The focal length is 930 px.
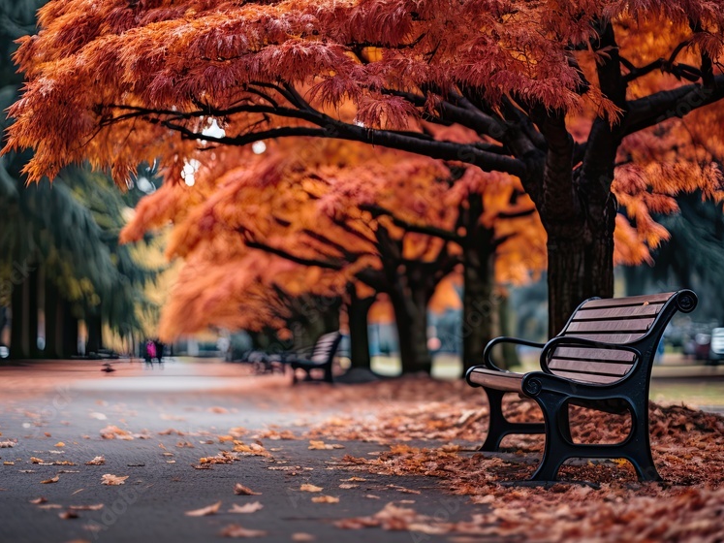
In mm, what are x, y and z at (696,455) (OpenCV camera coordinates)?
(2458, 1350, 6789)

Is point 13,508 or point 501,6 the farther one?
point 501,6

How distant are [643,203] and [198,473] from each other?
902 cm

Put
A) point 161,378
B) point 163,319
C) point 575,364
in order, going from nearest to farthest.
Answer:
point 575,364 → point 161,378 → point 163,319

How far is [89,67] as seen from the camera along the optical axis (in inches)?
269

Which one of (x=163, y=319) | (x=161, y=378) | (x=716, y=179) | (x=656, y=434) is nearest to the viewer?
(x=656, y=434)

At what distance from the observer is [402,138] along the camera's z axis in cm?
841

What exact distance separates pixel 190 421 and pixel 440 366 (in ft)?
112

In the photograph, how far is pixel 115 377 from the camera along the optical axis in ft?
73.4

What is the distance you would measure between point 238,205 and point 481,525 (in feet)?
37.3

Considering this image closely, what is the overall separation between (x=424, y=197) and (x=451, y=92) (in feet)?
29.5

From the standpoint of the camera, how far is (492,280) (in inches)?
706

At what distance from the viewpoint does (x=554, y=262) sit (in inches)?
343

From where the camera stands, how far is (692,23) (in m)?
6.81

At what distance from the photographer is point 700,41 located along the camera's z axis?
6874mm

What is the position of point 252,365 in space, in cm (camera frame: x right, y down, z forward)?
(-354, 303, 3032)

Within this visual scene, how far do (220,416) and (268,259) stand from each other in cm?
1087

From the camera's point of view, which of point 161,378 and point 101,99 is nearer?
point 101,99

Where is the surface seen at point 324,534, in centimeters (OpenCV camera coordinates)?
(-16, 114, 404)

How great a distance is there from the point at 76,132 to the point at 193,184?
6.30 metres

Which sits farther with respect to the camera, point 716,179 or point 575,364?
point 716,179

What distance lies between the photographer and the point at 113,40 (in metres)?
6.92

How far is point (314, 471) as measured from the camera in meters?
6.25
